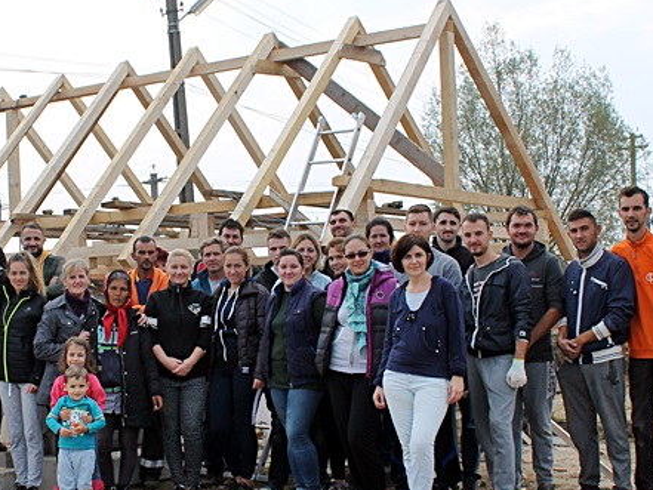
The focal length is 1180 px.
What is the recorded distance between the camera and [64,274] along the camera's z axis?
8.08 m

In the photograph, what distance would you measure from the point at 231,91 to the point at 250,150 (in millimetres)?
2899

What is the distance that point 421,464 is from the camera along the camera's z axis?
6.75 metres

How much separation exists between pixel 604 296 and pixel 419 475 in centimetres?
153

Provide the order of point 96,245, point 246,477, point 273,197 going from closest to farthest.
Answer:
1. point 246,477
2. point 96,245
3. point 273,197

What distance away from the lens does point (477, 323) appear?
727 centimetres

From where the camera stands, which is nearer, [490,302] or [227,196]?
[490,302]

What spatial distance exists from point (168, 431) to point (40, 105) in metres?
7.07

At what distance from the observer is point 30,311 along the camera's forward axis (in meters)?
8.04

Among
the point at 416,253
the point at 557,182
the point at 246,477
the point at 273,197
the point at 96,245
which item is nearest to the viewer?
the point at 416,253

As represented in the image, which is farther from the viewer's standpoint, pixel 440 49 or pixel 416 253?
pixel 440 49

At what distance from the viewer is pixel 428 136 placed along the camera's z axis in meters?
33.8

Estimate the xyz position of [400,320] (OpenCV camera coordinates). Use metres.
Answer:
(0.41, 0.43, 6.84)

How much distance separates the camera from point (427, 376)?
675cm

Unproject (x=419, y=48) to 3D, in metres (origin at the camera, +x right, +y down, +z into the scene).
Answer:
(0.87, -1.87, 11.65)

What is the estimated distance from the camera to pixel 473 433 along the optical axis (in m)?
8.04

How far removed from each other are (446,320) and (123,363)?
241 cm

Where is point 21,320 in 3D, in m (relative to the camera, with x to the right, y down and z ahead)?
(-2.10, 0.52, 7.99)

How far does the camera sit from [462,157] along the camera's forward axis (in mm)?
35727

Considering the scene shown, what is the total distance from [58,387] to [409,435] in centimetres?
232

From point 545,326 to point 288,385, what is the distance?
5.38 ft

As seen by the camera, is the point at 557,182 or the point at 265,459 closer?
the point at 265,459

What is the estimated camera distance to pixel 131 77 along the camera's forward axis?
14101mm
